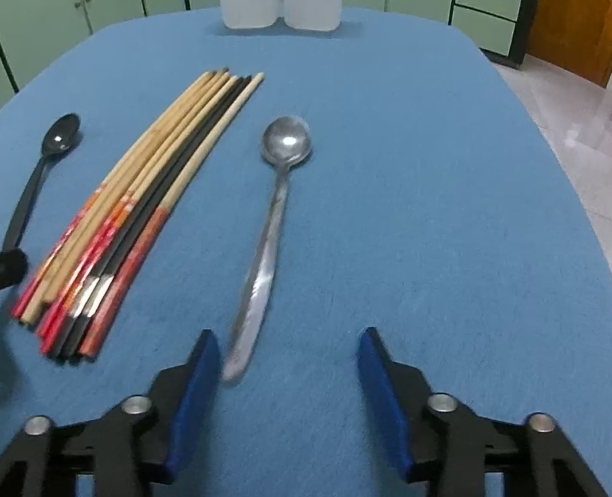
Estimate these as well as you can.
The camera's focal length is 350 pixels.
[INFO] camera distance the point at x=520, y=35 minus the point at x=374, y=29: 1.09 meters.
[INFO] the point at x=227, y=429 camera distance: 0.11 meters.
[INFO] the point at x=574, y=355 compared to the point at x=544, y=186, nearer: The point at x=574, y=355.
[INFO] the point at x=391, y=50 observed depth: 0.31 meters.
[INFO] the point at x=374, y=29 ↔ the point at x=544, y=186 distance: 0.28 meters.
